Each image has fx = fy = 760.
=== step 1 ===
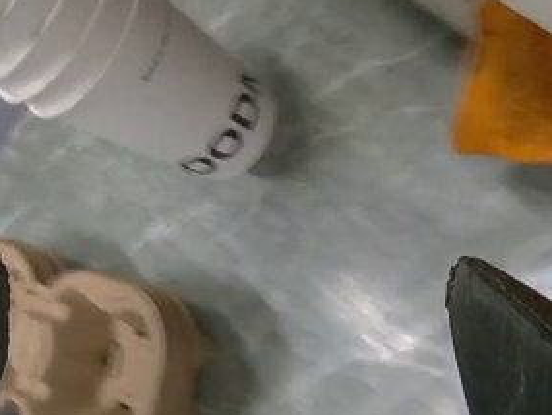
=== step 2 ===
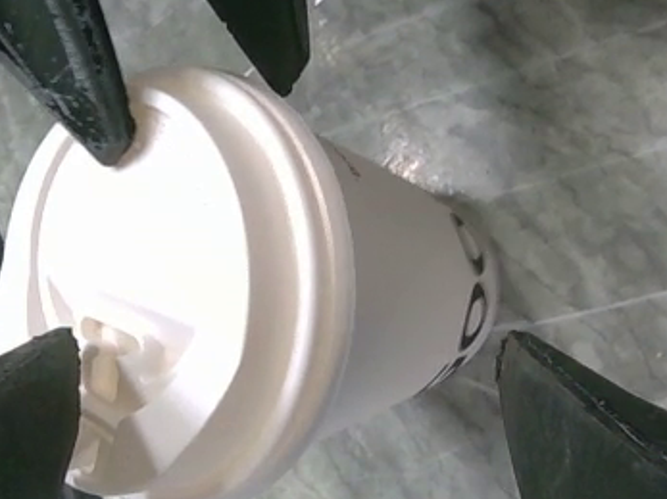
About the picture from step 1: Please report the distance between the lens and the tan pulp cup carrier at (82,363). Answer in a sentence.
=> By my estimate, the tan pulp cup carrier at (82,363) is 45.7 centimetres from the camera.
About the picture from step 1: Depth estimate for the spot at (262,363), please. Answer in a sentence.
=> The z-distance from the camera to the spot at (262,363) is 43.6 centimetres.
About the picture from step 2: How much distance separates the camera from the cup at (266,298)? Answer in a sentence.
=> The camera sees the cup at (266,298) at a depth of 12.5 centimetres.
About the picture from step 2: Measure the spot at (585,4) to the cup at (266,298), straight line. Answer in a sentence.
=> As the crow flies, the spot at (585,4) to the cup at (266,298) is 14.9 centimetres.
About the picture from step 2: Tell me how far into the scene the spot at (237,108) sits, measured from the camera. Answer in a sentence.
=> From where the picture was taken, the spot at (237,108) is about 13.8 centimetres away.
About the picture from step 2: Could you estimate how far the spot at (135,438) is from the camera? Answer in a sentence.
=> The photo places the spot at (135,438) at a depth of 13.4 centimetres.
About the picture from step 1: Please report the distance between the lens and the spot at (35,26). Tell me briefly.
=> The scene depth at the spot at (35,26) is 30.9 centimetres.
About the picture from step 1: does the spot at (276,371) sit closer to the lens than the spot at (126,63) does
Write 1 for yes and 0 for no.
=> 0
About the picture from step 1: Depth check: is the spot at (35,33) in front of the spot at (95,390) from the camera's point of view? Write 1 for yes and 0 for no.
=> 1
